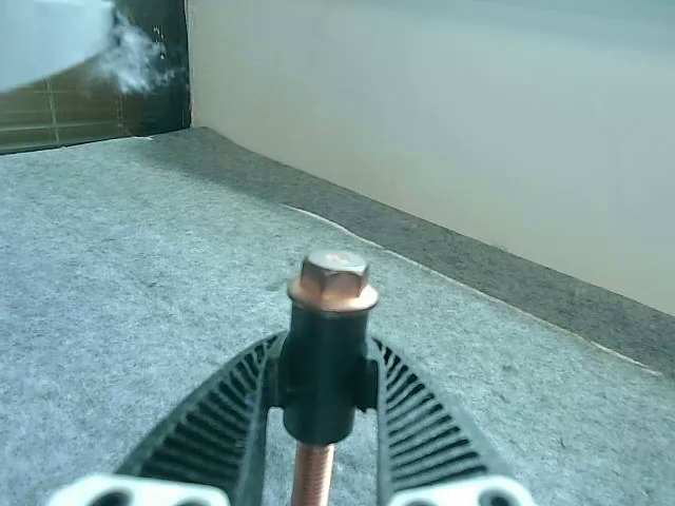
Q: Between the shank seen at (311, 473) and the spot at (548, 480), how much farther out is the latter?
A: Roughly 13.1 centimetres
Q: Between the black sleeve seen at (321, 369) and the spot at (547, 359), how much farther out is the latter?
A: Roughly 23.3 centimetres
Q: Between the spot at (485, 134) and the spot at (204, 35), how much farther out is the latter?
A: Roughly 20.9 centimetres
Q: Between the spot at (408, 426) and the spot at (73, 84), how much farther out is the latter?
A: Roughly 53.2 centimetres
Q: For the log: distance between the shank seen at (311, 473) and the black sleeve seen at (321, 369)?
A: Roughly 3.3 centimetres
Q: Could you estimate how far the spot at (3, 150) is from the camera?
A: Roughly 60.0 centimetres
